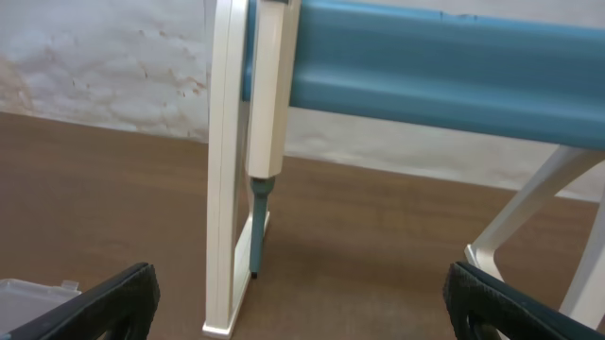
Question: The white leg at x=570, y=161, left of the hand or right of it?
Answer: Right.

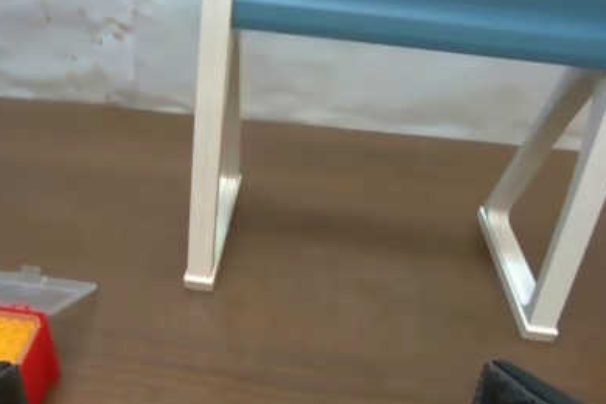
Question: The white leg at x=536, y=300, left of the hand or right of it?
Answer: Right.

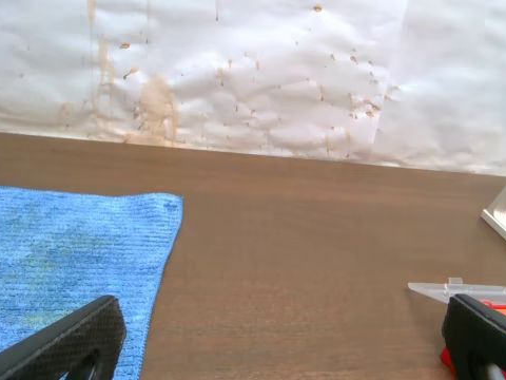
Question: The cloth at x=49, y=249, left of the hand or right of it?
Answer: Left.

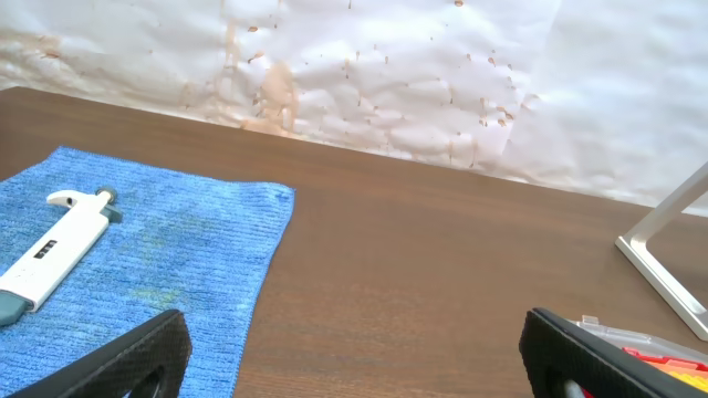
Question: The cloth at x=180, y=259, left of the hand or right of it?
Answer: Left.

